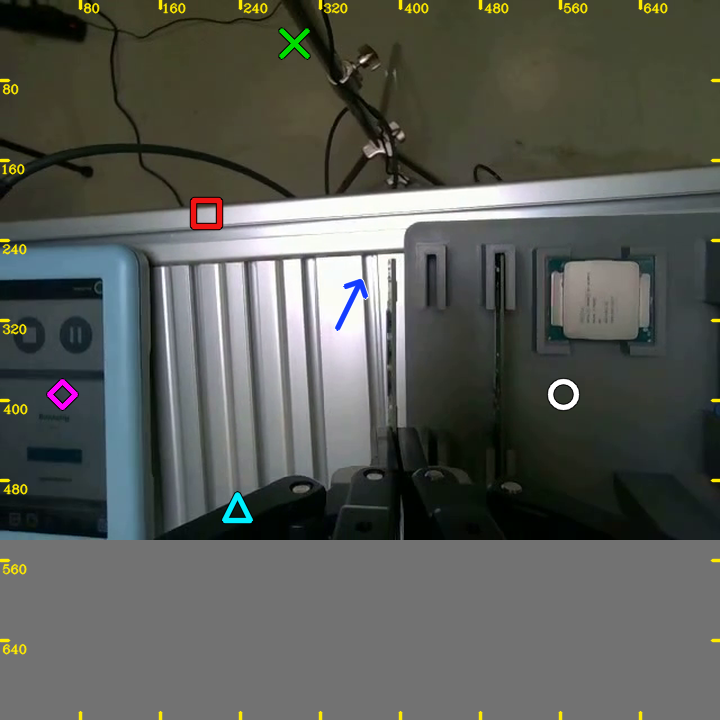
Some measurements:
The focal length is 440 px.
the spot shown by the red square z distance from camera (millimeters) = 297
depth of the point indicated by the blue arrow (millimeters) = 281
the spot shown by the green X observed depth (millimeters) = 1150
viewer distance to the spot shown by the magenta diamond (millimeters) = 285
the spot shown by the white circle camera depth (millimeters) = 254
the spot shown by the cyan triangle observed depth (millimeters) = 91
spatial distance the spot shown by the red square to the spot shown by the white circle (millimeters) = 250
